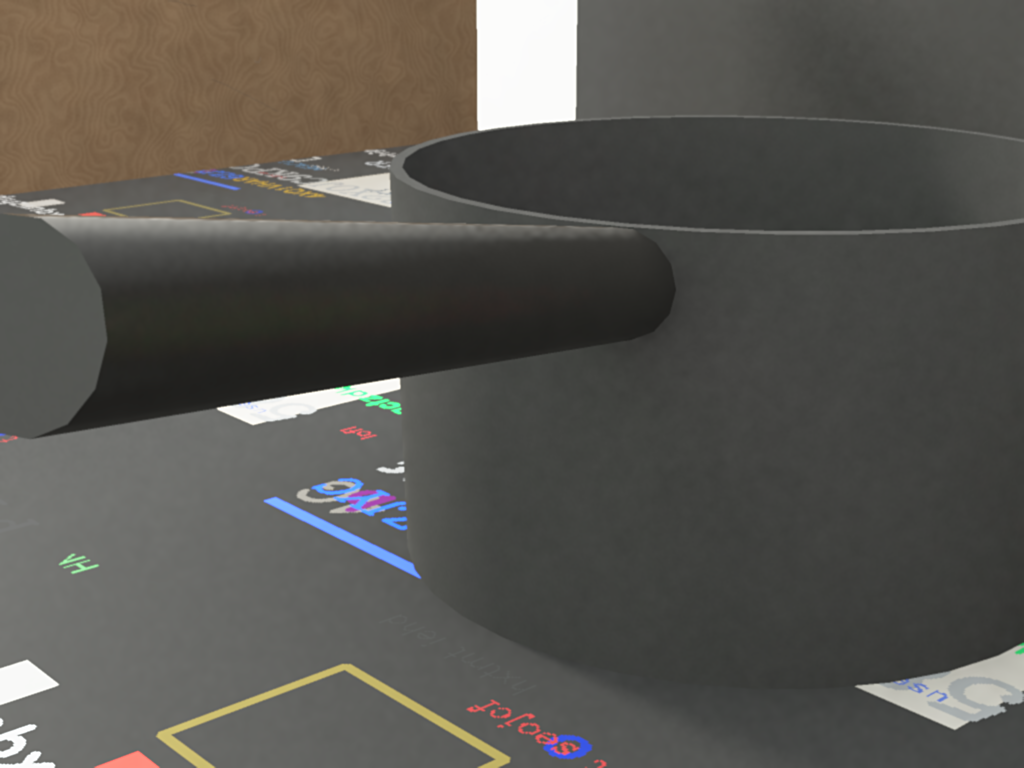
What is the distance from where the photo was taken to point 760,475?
0.312 m

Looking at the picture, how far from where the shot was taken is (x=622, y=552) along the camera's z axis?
325mm

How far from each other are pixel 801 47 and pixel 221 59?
0.358 m

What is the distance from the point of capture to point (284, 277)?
180 millimetres

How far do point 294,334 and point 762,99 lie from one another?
0.889m

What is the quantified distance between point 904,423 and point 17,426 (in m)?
0.199

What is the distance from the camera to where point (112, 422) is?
0.164 m

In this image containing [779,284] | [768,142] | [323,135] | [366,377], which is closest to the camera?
[366,377]

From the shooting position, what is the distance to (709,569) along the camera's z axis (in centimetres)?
32.0

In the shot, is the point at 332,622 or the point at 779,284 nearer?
the point at 779,284

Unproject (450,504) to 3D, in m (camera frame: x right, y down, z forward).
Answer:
(-0.014, 0.027, 0.355)

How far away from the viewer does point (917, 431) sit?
0.313 metres

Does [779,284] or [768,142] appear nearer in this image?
[779,284]

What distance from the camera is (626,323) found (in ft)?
0.940

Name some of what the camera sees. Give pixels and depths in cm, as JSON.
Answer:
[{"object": "pot", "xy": [654, 462], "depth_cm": 31.7}]

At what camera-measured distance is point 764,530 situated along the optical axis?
31.6cm

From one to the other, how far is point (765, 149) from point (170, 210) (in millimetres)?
447

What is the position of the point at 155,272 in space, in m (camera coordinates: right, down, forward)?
(-0.036, -0.011, 0.159)
